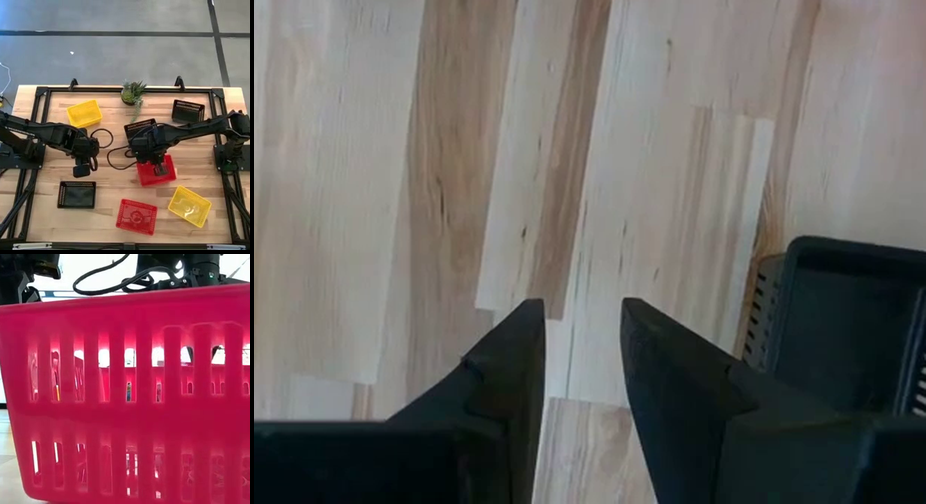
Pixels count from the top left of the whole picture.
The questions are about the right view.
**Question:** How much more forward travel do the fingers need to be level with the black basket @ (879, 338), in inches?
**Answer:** 4.5 in or so.

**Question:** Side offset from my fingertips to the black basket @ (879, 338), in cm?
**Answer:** 15.8 cm right, more or less.

